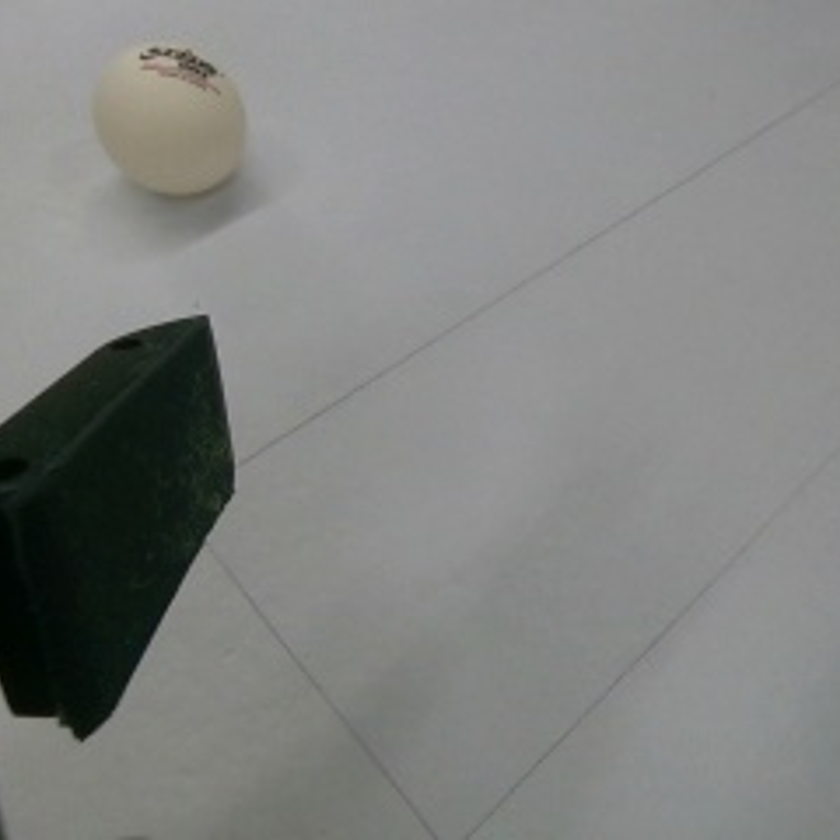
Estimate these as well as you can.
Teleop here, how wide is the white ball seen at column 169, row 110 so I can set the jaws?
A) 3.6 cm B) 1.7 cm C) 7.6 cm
A)

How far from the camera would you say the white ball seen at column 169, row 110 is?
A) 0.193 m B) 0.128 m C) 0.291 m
A)

